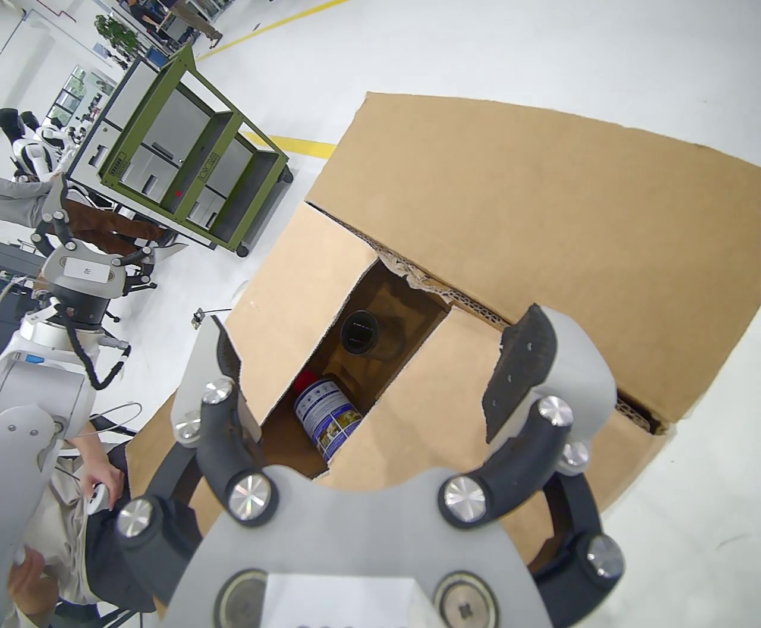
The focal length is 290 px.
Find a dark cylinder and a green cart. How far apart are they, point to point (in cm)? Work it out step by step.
Dark cylinder: at (359, 333), depth: about 33.2 cm
Green cart: at (179, 160), depth: about 151.0 cm
Difference across the image: about 129.2 cm
Depth difference = 151.0 - 33.2 = 117.8 cm
Distance = sqrt(difference across the image^2 + depth difference^2) = sqrt(129.2^2 + 117.8^2) = 174.8 cm
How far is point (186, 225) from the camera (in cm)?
144.6
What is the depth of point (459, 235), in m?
0.177
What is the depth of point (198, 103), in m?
1.437
